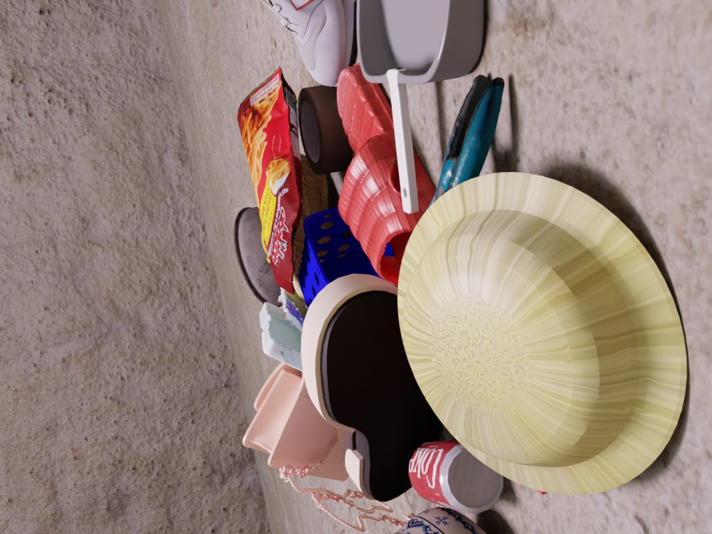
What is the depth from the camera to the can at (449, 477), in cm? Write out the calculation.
Edge pixels: (415, 450), (490, 508)
True span parallel to the image plane ≈ 7.8 cm
Span in pixels = √((490 − 415)² + (508 − 450)²) = 95 px
Focal length ≈ 680 px
Distance = focal length × true span ÷ span in pixels = 680 × 7.8 ÷ 95 = 55.8 cm
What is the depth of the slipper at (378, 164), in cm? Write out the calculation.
Edge pixels: (353, 65), (395, 284)
True span parallel to the image plane ≈ 19.2 cm
Span in pixels = √((395 − 353)² + (284 − 65)²) = 223 px
Distance = focal length × true span ÷ span in pixels = 680 × 19.2 ÷ 223 = 58.5 cm
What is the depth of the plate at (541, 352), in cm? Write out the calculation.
Edge pixels: (541, 175), (541, 490)
True span parallel to the image plane ≈ 17.2 cm
Span in pixels = 490 − 175 = 315 px
Distance = focal length × true span ÷ span in pixels = 680 × 17.2 ÷ 315 = 37.1 cm
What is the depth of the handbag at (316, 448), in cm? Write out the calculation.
Edge pixels: (278, 365), (402, 526)
True span parallel to the image plane ≈ 22.5 cm
Span in pixels = √((402 − 278)² + (526 − 365)²) = 203 px
Distance = focal length × true span ÷ span in pixels = 680 × 22.5 ÷ 203 = 75.4 cm
